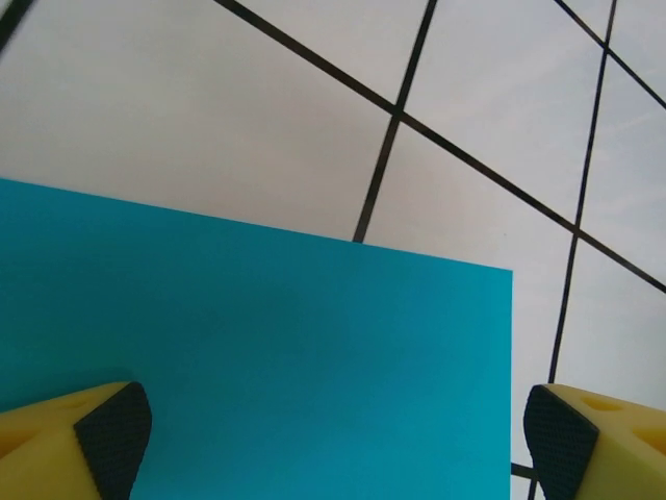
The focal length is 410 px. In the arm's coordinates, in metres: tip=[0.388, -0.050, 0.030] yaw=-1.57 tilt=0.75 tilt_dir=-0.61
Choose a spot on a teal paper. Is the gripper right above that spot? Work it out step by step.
Teal paper: pixel (310, 367)
Going straight down, the gripper lands at: (296, 385)
Gap right in the image: about 0.004 m
Gap up in the image: about 0.004 m
Image right, in the arm's axes = (cos(yaw), sin(yaw)) = (cos(-1.57), sin(-1.57)) = (0.001, -1.000)
Image up, in the arm's axes = (-sin(yaw), cos(yaw)) = (1.000, 0.001)
Move = gap right * image right + gap up * image up = 0.004 * (0.001, -1.000) + 0.004 * (1.000, 0.001) = (0.004, -0.004) m
New position = tip + move = (0.388, -0.050) + (0.004, -0.004) = (0.392, -0.054) m
Distance to move = sqrt(0.004^2 + (-0.004)^2) = 0.006 m
Lined up (within 0.02 m)? 0.006 < 0.02, so yes
